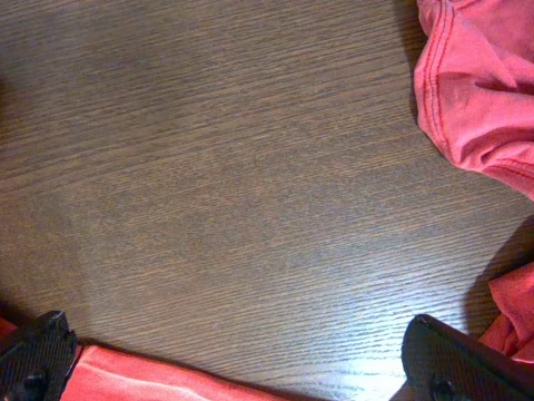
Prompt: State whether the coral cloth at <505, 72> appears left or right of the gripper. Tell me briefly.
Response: With respect to the fingers, the coral cloth at <505, 72> is located on the right.

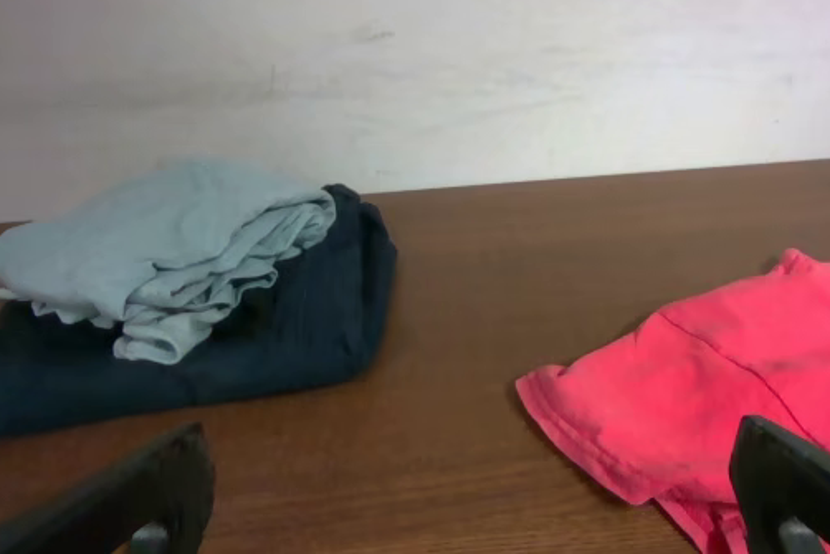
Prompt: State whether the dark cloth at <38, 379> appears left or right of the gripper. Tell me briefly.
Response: With respect to the fingers, the dark cloth at <38, 379> is located on the left.

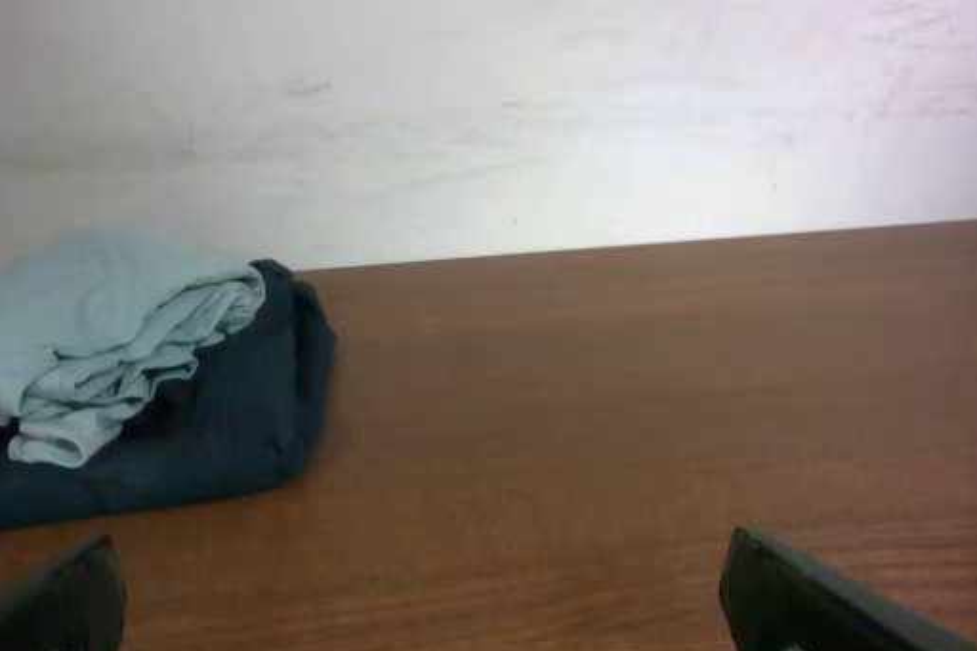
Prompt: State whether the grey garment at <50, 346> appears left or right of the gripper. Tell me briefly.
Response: With respect to the fingers, the grey garment at <50, 346> is located on the left.

